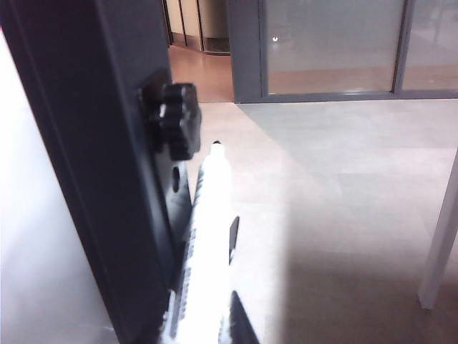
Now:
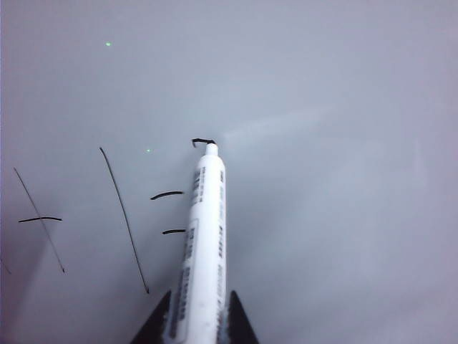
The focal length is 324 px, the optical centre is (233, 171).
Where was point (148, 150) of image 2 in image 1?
out of view
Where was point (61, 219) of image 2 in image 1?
out of view
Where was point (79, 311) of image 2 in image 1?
out of view
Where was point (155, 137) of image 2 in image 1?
out of view
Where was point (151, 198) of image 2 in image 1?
out of view
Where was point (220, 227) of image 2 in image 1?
moved
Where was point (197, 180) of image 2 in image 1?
moved
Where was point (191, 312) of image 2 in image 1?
moved
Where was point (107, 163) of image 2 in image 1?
out of view
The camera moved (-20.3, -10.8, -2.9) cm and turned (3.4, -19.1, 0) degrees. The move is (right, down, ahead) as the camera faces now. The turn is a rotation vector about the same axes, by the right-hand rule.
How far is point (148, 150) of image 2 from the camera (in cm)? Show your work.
Match in image 1: out of view, so can't triangulate
Depth: about 19.5 cm
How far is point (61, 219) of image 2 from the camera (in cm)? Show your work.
Match in image 1: out of view, so can't triangulate
Depth: about 26.4 cm
